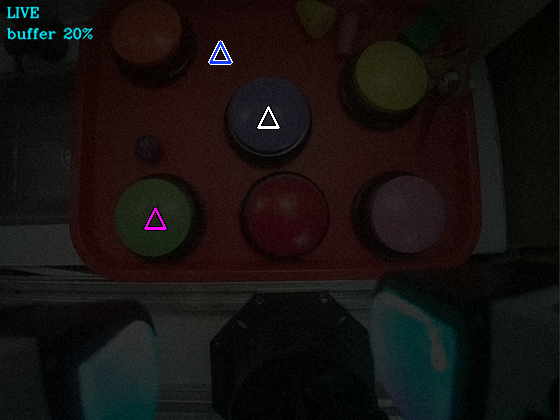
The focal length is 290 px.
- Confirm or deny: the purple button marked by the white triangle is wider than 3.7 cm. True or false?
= true
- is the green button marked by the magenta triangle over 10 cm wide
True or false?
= false
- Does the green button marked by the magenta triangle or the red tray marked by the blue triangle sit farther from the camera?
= red tray
